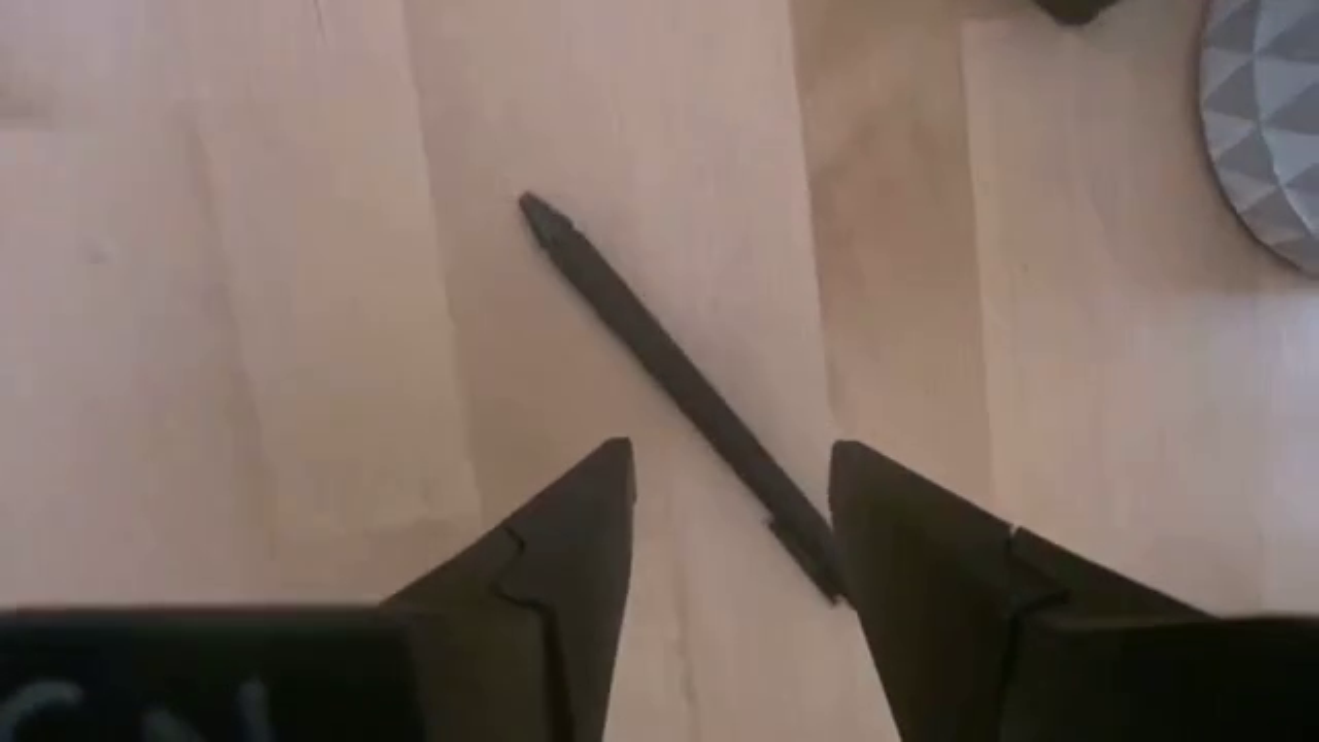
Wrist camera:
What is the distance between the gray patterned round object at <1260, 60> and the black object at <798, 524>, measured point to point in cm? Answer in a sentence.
The straight-line distance between the gray patterned round object at <1260, 60> and the black object at <798, 524> is 16.9 cm.

